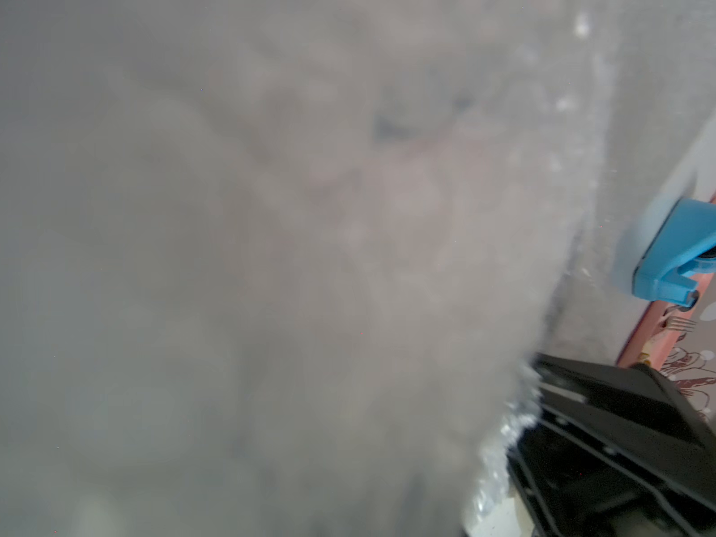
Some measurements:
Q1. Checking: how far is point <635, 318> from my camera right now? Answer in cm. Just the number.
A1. 35.4

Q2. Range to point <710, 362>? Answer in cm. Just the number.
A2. 56.8

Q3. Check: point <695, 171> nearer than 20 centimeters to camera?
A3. No

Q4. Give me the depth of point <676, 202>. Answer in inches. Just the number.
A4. 11.5

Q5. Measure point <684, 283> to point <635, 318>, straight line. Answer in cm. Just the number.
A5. 9.4

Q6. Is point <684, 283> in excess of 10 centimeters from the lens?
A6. Yes

